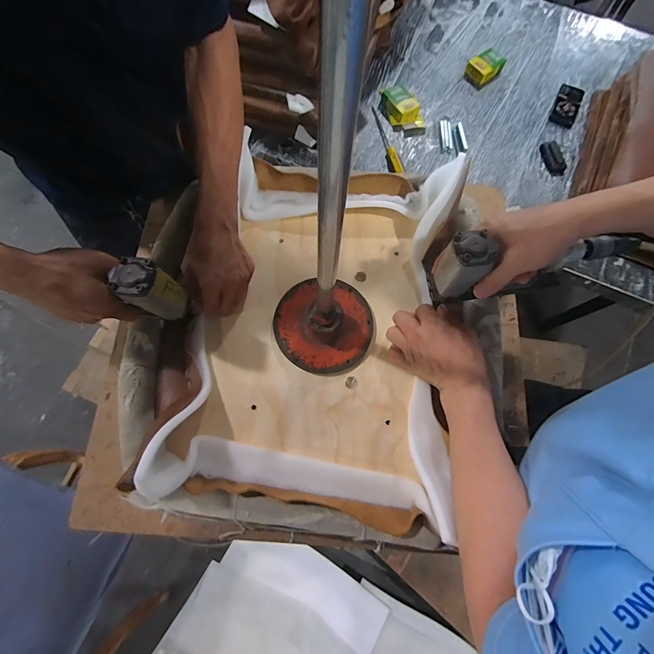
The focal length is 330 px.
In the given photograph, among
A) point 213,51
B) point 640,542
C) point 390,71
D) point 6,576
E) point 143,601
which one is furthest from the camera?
point 143,601

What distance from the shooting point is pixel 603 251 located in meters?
0.417

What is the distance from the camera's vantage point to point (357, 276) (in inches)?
20.67

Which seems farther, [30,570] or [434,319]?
[30,570]

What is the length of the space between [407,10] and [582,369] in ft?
4.991

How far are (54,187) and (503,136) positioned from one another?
118.0 centimetres

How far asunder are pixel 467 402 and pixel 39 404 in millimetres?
1794

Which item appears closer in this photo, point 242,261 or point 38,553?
point 242,261

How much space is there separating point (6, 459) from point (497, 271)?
4.149ft

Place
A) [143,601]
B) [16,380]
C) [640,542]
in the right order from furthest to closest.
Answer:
[16,380]
[143,601]
[640,542]

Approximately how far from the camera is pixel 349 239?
21.60 inches

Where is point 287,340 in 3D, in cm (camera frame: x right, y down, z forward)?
(-5.7, 2.0, 48.3)

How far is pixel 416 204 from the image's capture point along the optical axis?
563mm

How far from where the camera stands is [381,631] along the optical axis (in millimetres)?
1135

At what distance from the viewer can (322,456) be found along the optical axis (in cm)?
44.7

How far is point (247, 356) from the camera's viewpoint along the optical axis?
0.479m

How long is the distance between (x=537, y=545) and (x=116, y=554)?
97.2 cm

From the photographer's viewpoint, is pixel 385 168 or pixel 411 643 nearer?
pixel 385 168

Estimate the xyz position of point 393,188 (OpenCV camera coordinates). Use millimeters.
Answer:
(112, -232, 552)

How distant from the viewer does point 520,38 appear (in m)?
1.146

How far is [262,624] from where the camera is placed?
1167 millimetres

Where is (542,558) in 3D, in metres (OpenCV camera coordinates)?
(0.133, 0.142, 0.203)

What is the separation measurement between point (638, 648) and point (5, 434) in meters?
1.948
